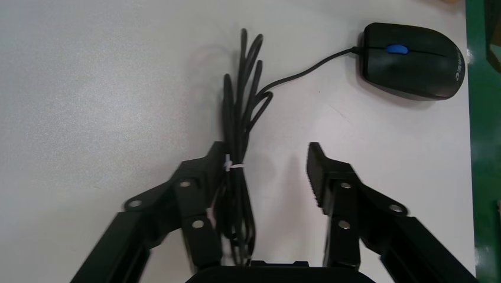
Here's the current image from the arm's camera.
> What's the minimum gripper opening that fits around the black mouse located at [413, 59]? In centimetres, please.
5.5
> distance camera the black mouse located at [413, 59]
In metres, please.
0.204
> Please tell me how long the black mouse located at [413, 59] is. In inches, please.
3.6
